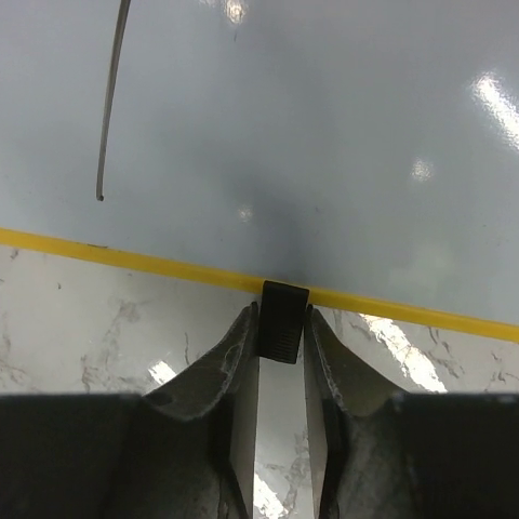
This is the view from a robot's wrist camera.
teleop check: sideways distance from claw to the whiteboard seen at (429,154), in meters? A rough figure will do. right by 0.05
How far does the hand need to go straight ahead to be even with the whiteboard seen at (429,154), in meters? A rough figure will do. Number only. 0.04
